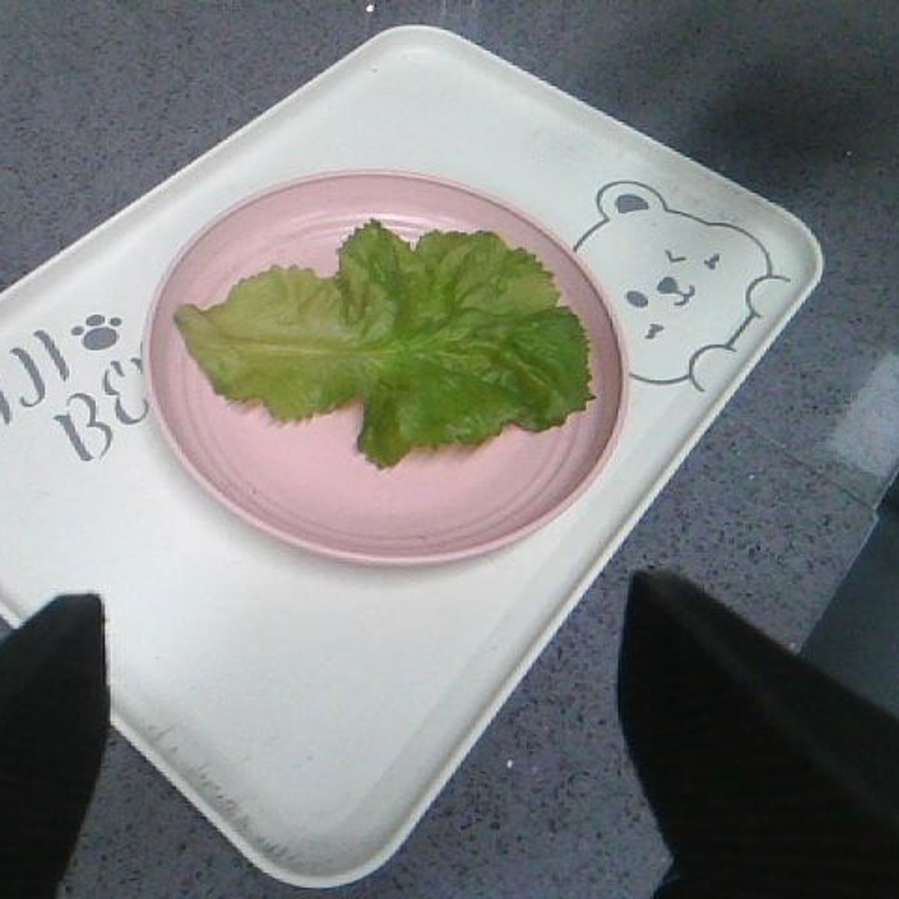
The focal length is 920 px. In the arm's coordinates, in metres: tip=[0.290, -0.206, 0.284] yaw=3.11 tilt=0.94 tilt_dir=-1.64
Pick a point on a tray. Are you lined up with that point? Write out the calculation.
Tray: at (308, 692)
Going straight down, the gripper lands at: (302, 854)
Offset right in the picture ≈ 0.000 m
Offset up in the picture ≈ 0.052 m
Picture right, in the arm's axes = (cos(yaw), sin(yaw)) = (cos(3.11), sin(3.11)) = (-1.000, 0.032)
Picture up, in the arm's axes = (-sin(yaw), cos(yaw)) = (-0.032, -1.000)
Move = offset right × picture right + offset up × picture up = 0.000 × (-1.000, 0.032) + 0.052 × (-0.032, -1.000) = (-0.002, -0.052) m
Target = tip + move = (0.290, -0.206) + (-0.002, -0.052) = (0.288, -0.258) m
Length of the move = √((-0.002)² + (-0.052)²) = 0.052 m
Lined up (within 0.02 m)? 0.052 ≥ 0.02, so no
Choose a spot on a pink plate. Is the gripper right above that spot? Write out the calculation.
Pink plate: at (298, 482)
Going straight down, the gripper lands at: (302, 854)
Offset right in the picture ≈ -0.006 m
Offset up in the picture ≈ 0.137 m
Picture right, in the arm's axes = (cos(yaw), sin(yaw)) = (cos(3.11), sin(3.11)) = (-1.000, 0.032)
Picture up, in the arm's axes = (-sin(yaw), cos(yaw)) = (-0.032, -1.000)
Move = offset right × picture right + offset up × picture up = -0.006 × (-1.000, 0.032) + 0.137 × (-0.032, -1.000) = (0.002, -0.137) m
Target = tip + move = (0.290, -0.206) + (0.002, -0.137) = (0.292, -0.343) m
Length of the move = √(0.002² + (-0.137)²) = 0.137 m
Lined up (within 0.02 m)? 0.137 ≥ 0.02, so no
